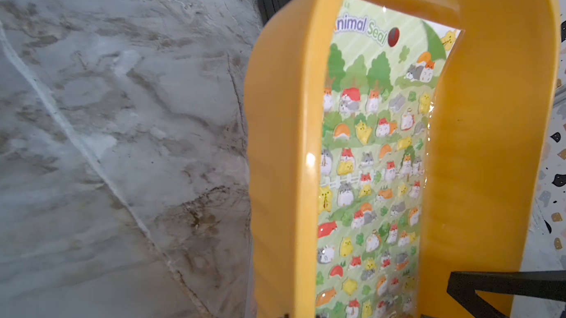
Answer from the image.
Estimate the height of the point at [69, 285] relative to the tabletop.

0 millimetres

